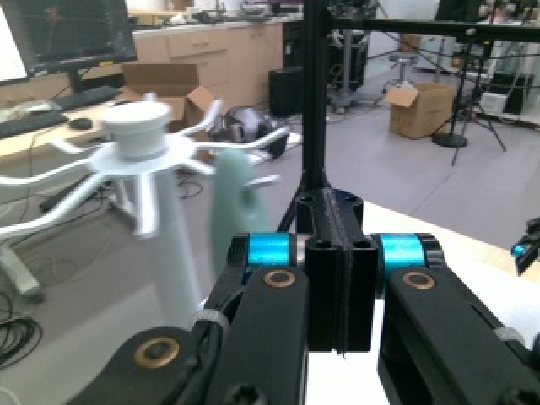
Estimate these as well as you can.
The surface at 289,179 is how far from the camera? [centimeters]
242.8cm

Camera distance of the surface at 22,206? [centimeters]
221.0cm

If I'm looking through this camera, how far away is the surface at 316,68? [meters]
1.466m

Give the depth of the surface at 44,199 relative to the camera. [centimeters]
226.3cm

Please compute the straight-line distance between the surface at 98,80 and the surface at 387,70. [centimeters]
391.6cm

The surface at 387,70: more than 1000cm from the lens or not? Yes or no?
No

